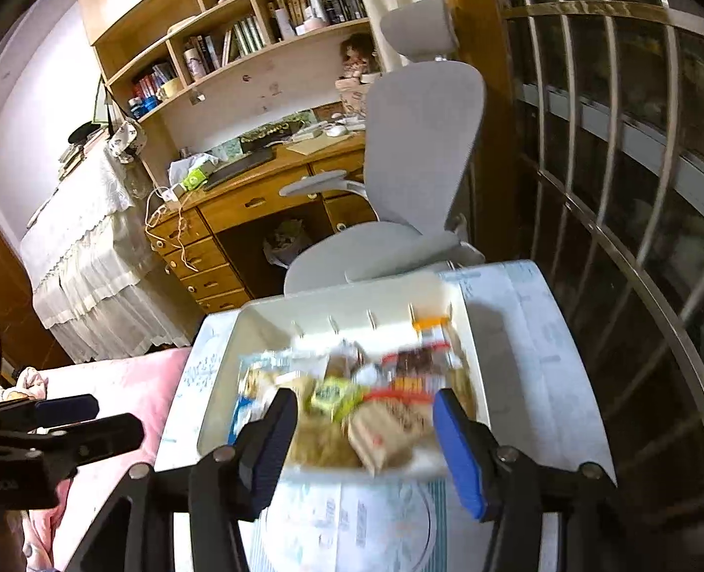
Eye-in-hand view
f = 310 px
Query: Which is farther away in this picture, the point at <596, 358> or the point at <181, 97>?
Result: point at <181, 97>
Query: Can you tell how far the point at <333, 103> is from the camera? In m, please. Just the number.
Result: 1.3
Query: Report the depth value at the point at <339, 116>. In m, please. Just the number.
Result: 1.3
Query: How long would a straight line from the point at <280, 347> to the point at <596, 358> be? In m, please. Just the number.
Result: 0.6
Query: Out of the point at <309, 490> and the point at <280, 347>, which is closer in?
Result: point at <309, 490>
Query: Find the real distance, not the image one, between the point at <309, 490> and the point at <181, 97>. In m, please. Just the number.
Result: 1.8
